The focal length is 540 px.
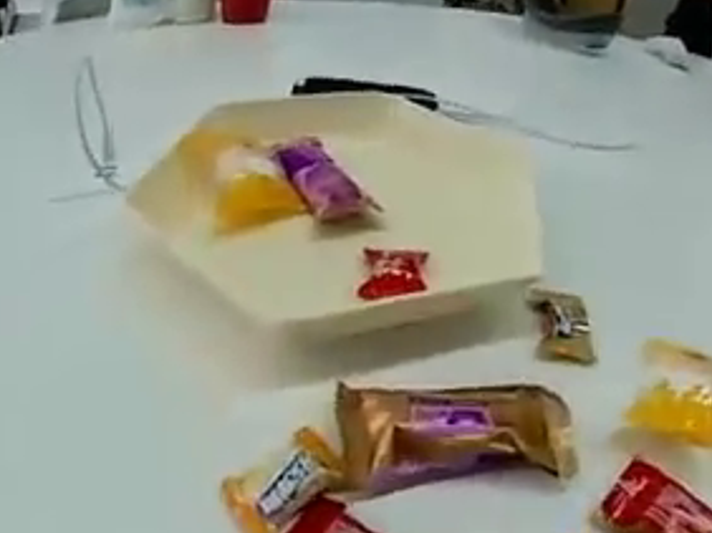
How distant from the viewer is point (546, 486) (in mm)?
168

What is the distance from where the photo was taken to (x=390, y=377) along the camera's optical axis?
207mm

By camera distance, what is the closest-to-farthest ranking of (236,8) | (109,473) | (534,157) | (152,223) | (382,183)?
(109,473)
(152,223)
(382,183)
(534,157)
(236,8)

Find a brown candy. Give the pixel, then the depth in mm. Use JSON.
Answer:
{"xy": [566, 327], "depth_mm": 226}

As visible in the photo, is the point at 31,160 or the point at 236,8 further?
the point at 236,8

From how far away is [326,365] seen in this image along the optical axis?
0.687 ft

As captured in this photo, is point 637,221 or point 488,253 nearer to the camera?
point 488,253

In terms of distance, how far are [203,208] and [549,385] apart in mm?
186

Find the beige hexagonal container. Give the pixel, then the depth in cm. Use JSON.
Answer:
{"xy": [473, 195], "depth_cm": 29.4}

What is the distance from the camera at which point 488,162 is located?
0.993 ft

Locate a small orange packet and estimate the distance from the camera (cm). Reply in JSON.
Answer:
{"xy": [278, 491], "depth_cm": 15.5}

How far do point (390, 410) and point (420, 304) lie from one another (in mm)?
46

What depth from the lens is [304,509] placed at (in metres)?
0.157

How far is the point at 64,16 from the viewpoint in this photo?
1539 mm

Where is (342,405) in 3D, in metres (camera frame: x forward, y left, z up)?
(0.182, 0.006, -0.048)

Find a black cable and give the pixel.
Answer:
(357,92)

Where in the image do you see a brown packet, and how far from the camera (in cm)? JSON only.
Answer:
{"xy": [445, 435], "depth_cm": 16.5}

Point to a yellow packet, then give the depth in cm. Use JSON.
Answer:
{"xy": [682, 410], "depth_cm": 16.8}

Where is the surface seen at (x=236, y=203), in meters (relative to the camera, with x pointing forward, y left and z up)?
(0.263, 0.061, 0.032)

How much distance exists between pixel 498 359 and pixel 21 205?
0.992 ft

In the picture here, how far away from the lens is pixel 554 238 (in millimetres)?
294

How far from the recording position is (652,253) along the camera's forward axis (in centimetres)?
29.1

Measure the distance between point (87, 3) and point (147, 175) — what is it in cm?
183.8
